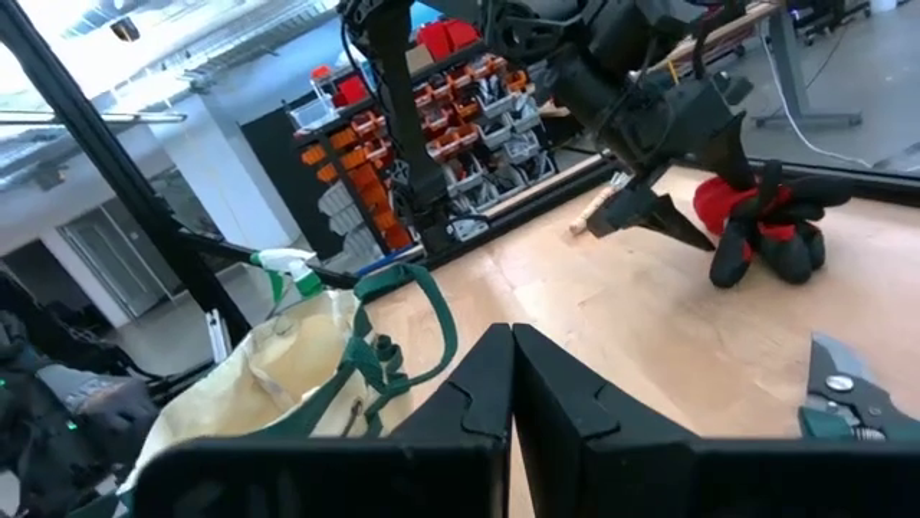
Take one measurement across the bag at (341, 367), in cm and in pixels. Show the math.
Real size ≈ 19.8 cm
Endpoints: (147, 439), (455, 326)
Apparent size = √((455 − 147)² + (439 − 326)²) = 328 px
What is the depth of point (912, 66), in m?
2.88
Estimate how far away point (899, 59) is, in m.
3.06
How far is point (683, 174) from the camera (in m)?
0.63
